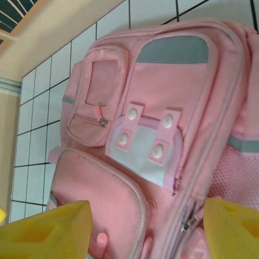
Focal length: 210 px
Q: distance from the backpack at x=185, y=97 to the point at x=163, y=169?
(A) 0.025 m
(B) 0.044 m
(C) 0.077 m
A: C
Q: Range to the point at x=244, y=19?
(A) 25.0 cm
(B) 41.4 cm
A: A
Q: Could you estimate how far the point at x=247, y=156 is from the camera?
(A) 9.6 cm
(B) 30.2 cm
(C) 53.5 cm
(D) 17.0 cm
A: D
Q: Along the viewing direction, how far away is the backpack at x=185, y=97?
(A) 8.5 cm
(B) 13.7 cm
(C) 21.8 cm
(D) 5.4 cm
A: C
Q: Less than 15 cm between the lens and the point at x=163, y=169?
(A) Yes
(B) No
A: B
